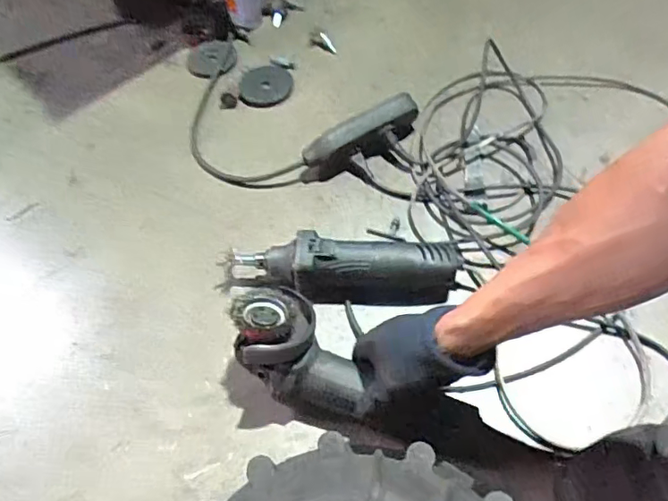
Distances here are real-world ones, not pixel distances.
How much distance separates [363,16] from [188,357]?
67.6 cm

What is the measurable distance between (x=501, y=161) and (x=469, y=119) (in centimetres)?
8.2

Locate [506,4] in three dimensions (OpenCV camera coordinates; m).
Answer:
(0.347, -0.497, 1.099)

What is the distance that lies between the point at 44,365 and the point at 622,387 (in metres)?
0.686

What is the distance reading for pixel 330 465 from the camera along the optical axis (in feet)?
1.537

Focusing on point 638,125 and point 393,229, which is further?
point 638,125

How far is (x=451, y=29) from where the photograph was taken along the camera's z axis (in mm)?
1062

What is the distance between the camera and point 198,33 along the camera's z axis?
966 millimetres

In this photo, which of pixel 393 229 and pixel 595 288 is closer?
pixel 595 288

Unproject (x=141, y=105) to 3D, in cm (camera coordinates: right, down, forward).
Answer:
(-32.5, -24.6, 90.4)

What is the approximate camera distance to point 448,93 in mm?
856

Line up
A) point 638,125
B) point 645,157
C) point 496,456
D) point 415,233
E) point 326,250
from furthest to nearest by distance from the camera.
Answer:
point 638,125
point 415,233
point 326,250
point 496,456
point 645,157

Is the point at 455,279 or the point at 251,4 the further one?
the point at 251,4

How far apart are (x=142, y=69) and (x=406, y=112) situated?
49.6cm

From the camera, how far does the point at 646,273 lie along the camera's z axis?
1.165ft

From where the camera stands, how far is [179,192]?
0.799 metres

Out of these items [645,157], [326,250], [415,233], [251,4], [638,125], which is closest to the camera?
[645,157]

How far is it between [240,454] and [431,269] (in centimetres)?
30.5

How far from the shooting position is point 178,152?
840 millimetres

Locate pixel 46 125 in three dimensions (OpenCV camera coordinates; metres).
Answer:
(-0.476, -0.206, 0.878)

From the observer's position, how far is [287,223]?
74.3cm

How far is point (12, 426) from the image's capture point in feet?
2.009

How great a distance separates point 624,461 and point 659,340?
0.179 metres
